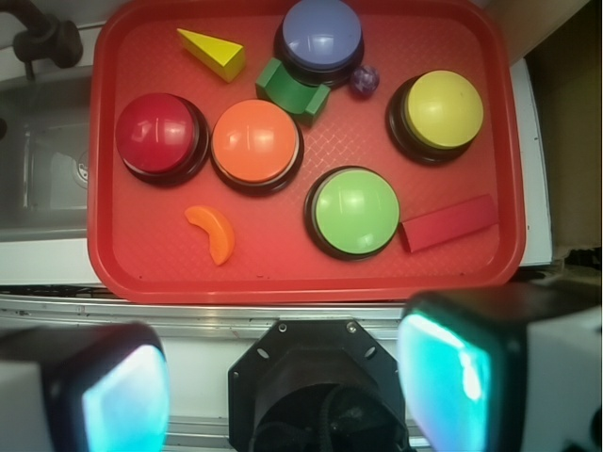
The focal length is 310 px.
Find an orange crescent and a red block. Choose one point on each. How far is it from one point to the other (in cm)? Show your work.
Orange crescent: at (213, 234), depth ≈ 27.5 cm
Red block: at (448, 223), depth ≈ 28.3 cm
Difference across the image ≈ 21.4 cm
Depth difference = 28.3 - 27.5 = 0.8 cm
Total distance = √(difference across the image² + depth difference²) = √(21.4² + 0.8²) = 21.4 cm
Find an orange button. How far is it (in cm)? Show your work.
Location: (255, 145)
Edge pixels: (213, 132), (296, 149)
Span in the image = √((296 - 213)² + (149 - 132)²) = 85 px
Real span ≈ 7.0 cm
Depth = focal length × real span / span in the image = 310 × 7.0 / 85 = 25.5 cm
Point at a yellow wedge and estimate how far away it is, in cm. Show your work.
Location: (215, 53)
Edge pixels: (195, 32), (242, 70)
Span in the image = √((242 - 195)² + (70 - 32)²) = 60 px
Real span ≈ 5.1 cm
Depth = focal length × real span / span in the image = 310 × 5.1 / 60 = 26.4 cm
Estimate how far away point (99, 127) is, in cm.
27.6
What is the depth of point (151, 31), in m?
0.29
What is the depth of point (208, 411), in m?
0.28
